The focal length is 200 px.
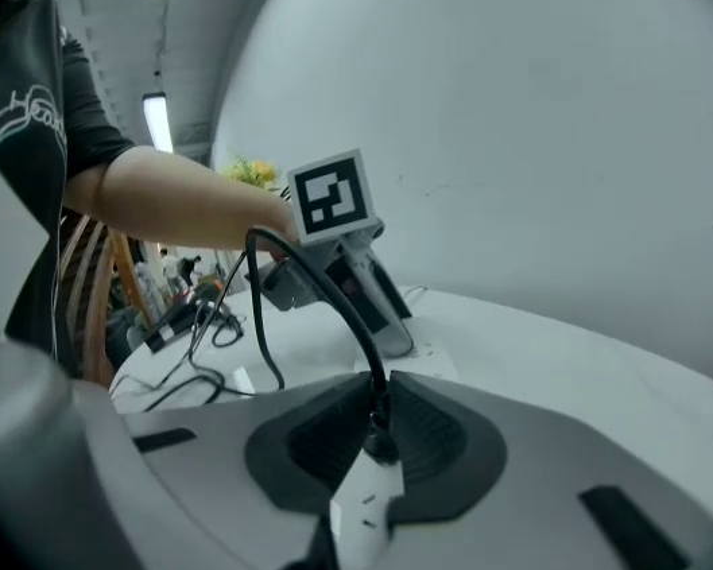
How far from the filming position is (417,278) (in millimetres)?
423

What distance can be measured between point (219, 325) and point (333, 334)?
30.7cm

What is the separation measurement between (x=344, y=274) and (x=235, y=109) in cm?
171.7

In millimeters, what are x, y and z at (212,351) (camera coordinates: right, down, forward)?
(-273, 126, 342)

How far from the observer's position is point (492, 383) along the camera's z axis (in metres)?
0.166

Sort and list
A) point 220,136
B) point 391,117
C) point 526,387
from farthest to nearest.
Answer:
point 220,136 > point 391,117 > point 526,387

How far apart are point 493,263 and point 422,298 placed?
0.142 m

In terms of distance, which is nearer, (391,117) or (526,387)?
(526,387)

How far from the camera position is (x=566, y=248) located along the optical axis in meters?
0.194

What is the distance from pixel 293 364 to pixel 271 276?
0.133 m

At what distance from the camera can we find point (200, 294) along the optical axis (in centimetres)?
47.7

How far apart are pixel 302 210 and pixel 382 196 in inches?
12.07

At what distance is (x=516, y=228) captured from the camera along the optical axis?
241mm

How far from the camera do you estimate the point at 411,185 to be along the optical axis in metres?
0.352

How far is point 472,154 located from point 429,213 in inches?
5.07

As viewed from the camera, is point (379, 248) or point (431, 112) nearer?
point (431, 112)

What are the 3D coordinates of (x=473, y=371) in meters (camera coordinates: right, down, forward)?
(0.123, 0.094, 0.188)

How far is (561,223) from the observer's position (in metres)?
0.190

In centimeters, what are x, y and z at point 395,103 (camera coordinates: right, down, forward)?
(6.7, -35.0, 30.3)

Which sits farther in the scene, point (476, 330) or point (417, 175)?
point (417, 175)

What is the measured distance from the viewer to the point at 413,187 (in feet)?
1.158

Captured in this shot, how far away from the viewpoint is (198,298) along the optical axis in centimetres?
46.9

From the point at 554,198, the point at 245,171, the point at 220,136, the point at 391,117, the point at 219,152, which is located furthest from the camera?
the point at 219,152
